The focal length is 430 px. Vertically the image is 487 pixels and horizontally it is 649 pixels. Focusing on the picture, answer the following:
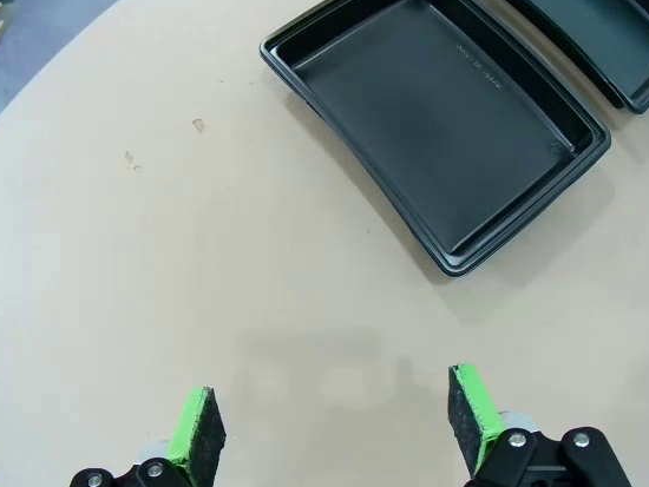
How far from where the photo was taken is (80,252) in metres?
0.281

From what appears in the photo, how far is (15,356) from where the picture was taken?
27.5 cm

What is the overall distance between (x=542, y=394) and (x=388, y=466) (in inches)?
4.05

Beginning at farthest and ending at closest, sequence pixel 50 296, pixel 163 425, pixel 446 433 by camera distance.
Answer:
pixel 50 296
pixel 163 425
pixel 446 433

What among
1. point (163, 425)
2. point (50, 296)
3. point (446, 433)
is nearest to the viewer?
point (446, 433)

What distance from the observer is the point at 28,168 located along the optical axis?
0.304 meters

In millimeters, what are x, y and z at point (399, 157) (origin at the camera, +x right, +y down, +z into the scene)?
(46, -54, 259)

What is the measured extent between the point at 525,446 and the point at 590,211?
20.7 centimetres

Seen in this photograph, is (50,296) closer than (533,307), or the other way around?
(533,307)

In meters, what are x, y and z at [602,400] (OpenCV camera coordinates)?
(0.175, 0.098, 0.217)

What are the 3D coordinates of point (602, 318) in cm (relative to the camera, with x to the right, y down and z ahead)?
(17.4, 4.6, 22.6)

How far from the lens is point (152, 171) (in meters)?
0.283

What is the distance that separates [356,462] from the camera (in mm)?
232

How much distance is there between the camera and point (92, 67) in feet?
1.026

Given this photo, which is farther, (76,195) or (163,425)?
(76,195)

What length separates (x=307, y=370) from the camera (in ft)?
0.806

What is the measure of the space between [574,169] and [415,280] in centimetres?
11.5

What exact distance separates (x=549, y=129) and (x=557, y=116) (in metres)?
0.011

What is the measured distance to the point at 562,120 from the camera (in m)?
0.239

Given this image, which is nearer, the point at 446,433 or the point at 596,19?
the point at 446,433

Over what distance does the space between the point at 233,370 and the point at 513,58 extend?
0.882 ft

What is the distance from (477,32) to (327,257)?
184 mm

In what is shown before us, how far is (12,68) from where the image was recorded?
4.883ft
